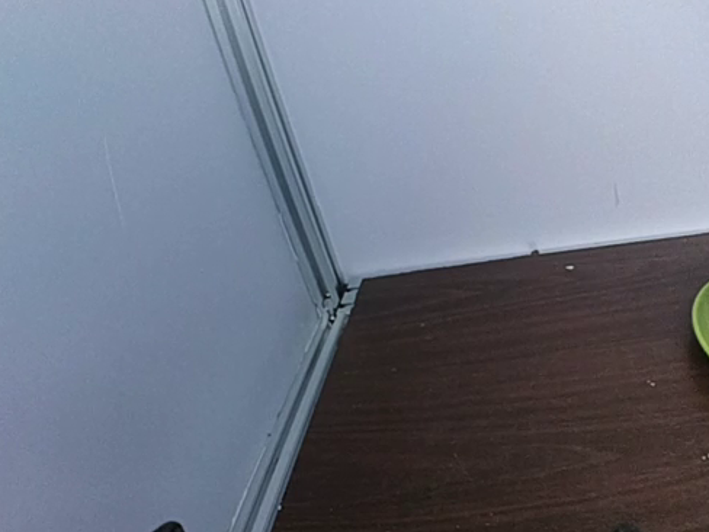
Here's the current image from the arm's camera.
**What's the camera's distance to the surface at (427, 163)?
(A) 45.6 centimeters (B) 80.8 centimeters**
A

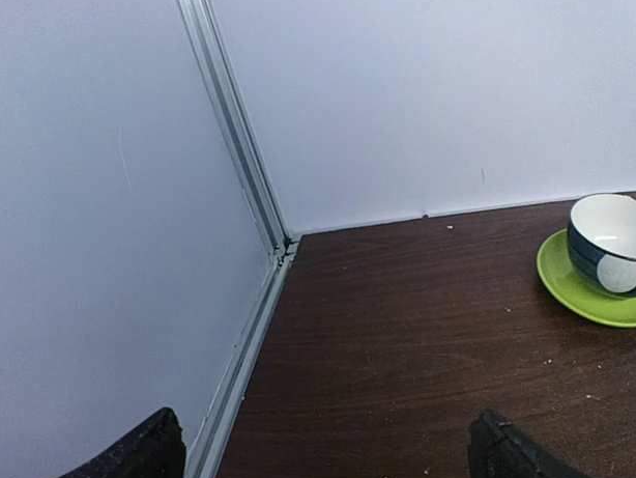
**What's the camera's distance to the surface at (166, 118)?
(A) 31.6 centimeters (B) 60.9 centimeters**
A

